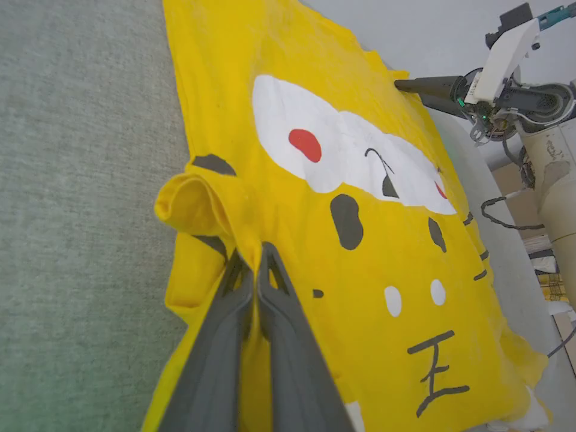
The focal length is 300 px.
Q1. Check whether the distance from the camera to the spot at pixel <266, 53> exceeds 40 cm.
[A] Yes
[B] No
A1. B

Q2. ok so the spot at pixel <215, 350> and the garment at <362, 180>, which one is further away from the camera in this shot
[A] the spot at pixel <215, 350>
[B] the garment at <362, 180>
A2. B

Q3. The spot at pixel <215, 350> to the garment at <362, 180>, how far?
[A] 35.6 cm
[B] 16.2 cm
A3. B

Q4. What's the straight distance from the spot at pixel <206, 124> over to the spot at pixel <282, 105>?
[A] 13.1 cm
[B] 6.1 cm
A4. B

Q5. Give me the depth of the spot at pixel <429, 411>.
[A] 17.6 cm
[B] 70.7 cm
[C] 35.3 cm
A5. A

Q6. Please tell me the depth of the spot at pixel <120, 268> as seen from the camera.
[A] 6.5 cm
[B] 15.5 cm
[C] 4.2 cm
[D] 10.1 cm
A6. D

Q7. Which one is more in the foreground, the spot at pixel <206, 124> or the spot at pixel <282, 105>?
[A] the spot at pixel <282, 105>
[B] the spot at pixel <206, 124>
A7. B

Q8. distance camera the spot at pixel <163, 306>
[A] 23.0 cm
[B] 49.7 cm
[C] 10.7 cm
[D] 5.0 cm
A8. C

